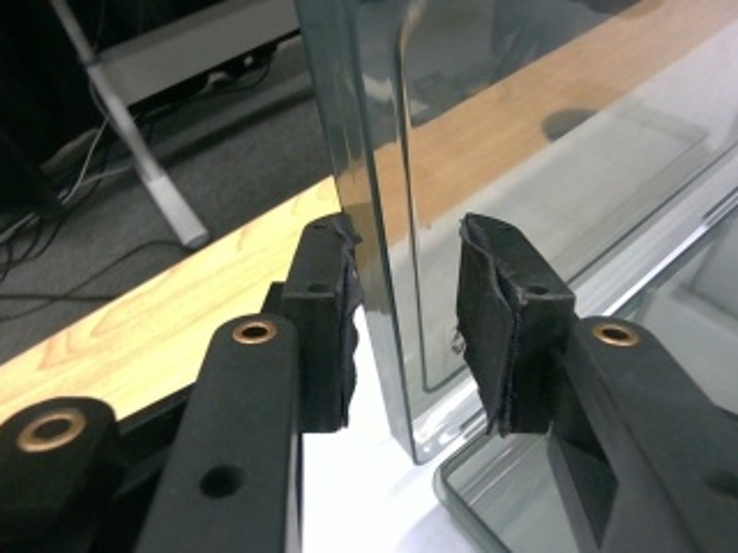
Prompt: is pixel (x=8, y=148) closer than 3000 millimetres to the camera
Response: Yes

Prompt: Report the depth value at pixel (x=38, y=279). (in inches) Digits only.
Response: 51.6

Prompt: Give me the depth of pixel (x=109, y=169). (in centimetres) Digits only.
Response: 157.2

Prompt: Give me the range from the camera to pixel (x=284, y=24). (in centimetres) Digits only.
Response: 156.9

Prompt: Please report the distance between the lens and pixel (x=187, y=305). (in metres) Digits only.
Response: 0.279

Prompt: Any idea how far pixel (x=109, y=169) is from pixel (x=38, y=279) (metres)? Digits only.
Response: 0.438

